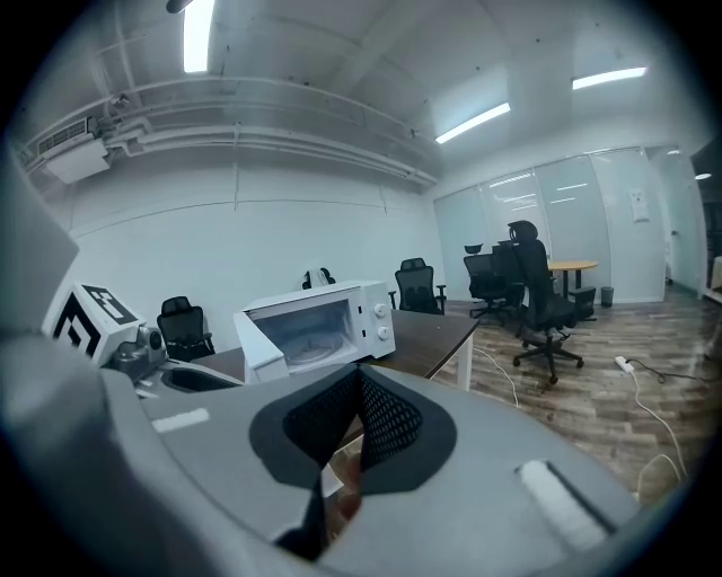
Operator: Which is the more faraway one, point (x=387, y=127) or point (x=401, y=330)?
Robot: Point (x=387, y=127).
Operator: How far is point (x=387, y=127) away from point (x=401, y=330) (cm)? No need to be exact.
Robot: About 351 centimeters.
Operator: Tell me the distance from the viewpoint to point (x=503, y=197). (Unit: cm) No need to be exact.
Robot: About 236 centimeters.
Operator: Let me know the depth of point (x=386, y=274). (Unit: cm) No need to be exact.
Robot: About 296 centimeters.
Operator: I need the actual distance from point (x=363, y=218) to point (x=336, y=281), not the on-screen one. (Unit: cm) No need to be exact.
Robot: About 118 centimeters.
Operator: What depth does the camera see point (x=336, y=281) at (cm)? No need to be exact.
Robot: About 244 centimeters.
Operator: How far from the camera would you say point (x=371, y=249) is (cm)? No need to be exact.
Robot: About 281 centimeters.
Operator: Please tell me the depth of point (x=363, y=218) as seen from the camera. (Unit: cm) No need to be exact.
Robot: About 275 centimeters.
